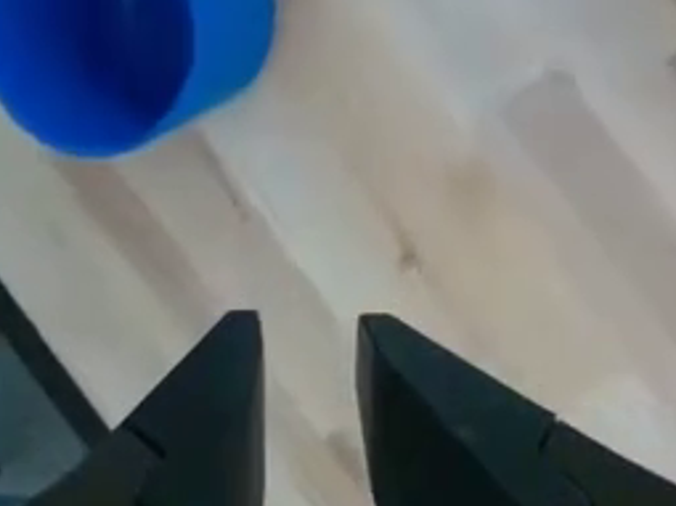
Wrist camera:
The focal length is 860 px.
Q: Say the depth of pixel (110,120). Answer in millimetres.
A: Maybe 310 millimetres.
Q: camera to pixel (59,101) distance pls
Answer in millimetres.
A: Roughly 302 millimetres.
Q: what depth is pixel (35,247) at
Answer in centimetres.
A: It's 41.2 centimetres away.
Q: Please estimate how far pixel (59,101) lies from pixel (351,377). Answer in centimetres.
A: Straight line: 17.4 centimetres.
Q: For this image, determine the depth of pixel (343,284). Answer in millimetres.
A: Its depth is about 374 millimetres.
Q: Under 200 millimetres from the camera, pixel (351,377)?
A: nope
